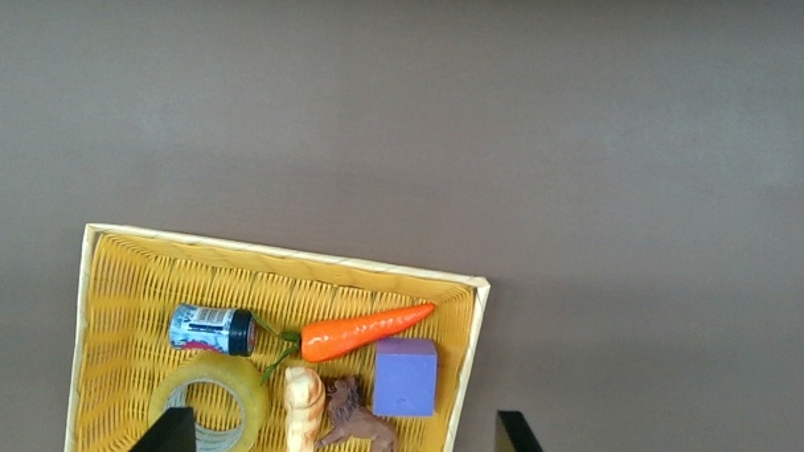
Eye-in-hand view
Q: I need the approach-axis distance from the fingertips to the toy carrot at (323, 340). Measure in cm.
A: 34.7
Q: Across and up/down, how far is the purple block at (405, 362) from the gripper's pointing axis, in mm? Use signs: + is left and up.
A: -34, -100
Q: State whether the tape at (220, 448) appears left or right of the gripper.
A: left
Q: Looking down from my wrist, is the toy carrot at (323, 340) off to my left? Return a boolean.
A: true
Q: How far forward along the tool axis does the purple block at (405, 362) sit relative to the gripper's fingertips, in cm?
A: 31.9
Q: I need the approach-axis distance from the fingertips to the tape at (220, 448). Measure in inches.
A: 13.6
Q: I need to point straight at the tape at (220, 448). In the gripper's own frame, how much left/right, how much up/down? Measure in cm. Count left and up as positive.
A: 15.6, -20.3
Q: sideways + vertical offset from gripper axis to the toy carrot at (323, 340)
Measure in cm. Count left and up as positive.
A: 4.7, -8.6
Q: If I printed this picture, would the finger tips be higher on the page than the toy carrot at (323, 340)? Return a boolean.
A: false
